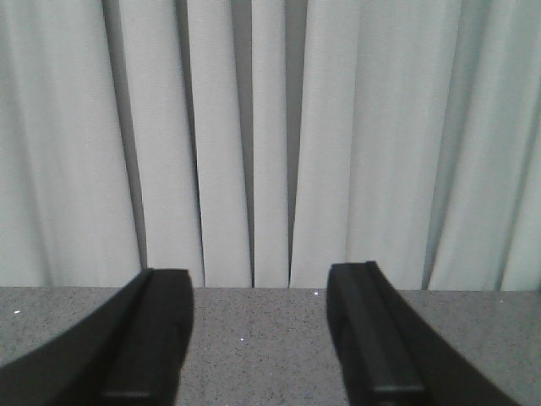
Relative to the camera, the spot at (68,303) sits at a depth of sixty-seven centimetres.
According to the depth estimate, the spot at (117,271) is seventy centimetres from the camera.
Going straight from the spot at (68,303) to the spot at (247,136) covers thirty-nine centimetres.
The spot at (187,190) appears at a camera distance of sixty-four centimetres.
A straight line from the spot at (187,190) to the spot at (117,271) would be nineteen centimetres long.
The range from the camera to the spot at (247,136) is sixty-two centimetres.
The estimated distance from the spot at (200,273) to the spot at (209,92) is thirty centimetres.
